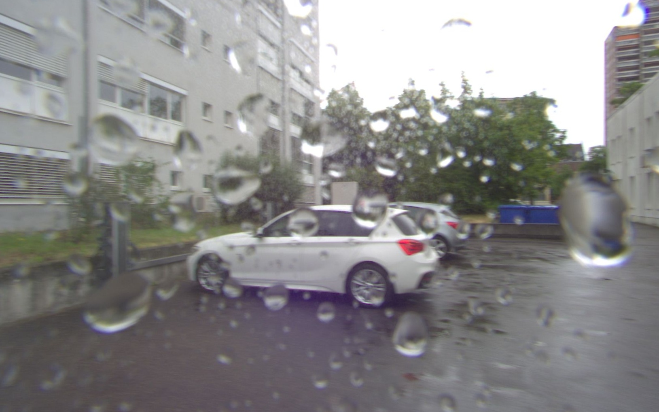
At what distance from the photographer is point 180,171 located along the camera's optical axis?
1621cm

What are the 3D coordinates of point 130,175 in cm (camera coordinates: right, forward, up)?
(-560, 1133, 81)

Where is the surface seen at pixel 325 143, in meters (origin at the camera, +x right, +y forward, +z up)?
(-0.41, 39.14, 5.88)

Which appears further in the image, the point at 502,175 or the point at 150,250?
the point at 502,175

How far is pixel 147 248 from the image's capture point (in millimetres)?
7115

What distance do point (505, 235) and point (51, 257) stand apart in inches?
541

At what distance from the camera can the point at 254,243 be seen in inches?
250

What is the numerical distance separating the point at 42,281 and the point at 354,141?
35.3 m

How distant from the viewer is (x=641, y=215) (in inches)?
1059

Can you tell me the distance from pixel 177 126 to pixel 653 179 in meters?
29.1

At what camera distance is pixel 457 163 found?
22.9m

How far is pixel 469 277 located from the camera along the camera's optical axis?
26.1ft

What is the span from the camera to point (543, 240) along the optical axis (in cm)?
1392

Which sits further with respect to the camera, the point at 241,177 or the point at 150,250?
the point at 241,177

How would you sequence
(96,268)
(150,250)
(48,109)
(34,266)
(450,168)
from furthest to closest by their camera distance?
(450,168), (48,109), (150,250), (96,268), (34,266)

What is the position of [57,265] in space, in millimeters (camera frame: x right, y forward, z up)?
(-3733, 5540, -789)

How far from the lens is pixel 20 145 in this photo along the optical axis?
1036 cm

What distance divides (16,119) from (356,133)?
32.0 metres

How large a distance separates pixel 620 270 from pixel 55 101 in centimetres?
1512

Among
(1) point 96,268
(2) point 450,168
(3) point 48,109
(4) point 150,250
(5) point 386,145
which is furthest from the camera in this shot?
(5) point 386,145

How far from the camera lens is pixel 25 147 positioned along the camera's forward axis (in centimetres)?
1045

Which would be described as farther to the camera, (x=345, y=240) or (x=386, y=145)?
(x=386, y=145)

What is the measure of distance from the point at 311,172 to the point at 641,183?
75.9 feet
